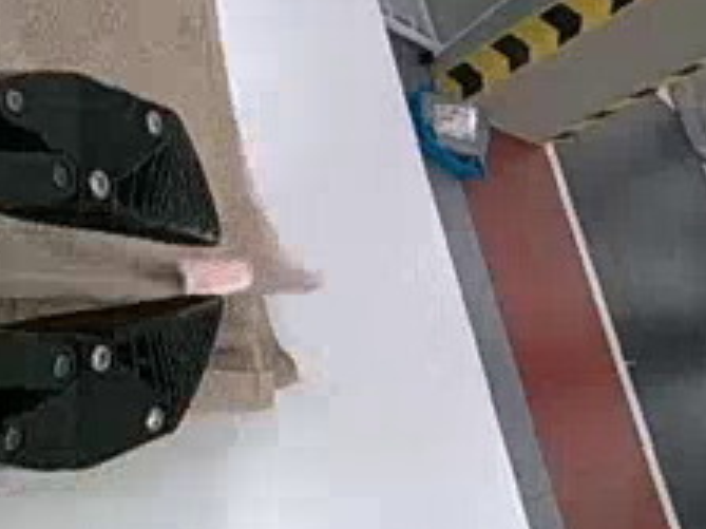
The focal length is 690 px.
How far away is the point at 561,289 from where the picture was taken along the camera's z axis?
259.0 cm

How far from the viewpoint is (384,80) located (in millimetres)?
476

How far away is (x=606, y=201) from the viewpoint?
343.4 centimetres

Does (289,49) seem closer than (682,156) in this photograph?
Yes

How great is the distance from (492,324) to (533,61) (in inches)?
34.22

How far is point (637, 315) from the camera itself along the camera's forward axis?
318.1cm

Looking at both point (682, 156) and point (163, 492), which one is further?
point (682, 156)

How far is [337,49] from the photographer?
0.450m

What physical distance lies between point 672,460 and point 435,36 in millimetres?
2037

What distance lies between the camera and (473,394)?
413 mm

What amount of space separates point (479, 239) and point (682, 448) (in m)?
1.614

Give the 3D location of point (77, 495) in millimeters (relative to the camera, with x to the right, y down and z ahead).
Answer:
(-88, 75, 238)

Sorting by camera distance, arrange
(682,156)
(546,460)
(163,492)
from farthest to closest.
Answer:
(682,156) → (546,460) → (163,492)

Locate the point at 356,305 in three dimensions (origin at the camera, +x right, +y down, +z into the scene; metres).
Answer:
(0.003, 0.022, 0.369)

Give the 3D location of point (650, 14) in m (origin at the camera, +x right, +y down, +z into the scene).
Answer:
(0.948, -0.801, 2.079)

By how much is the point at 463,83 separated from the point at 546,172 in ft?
2.558

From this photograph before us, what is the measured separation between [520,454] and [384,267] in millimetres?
1695

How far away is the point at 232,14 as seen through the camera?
0.389 metres

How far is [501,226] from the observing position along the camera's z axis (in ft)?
7.831

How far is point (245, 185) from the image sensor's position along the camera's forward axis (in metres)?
0.334

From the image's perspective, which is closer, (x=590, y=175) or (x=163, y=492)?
(x=163, y=492)

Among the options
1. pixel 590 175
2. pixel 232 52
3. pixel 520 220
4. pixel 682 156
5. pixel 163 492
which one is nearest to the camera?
pixel 163 492

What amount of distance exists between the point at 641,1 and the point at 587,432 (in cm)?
143.2
